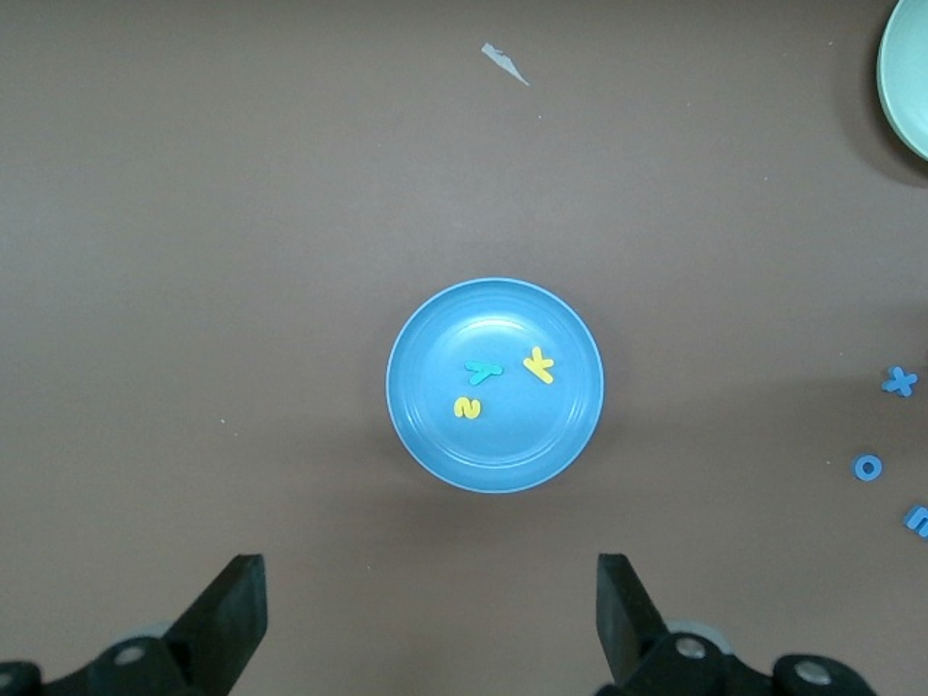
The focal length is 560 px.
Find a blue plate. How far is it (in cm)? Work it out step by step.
Pixel: (495, 416)
Edges: (386, 385), (602, 385)
Apparent size = 602 - 386 = 216 px
Physical size ≈ 19.7 cm
Depth = focal length * physical size / apparent size = 560 * 19.7 / 216 = 51.1 cm
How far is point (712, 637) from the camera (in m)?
0.549
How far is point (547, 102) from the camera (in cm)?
51.6
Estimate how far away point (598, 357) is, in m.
0.502
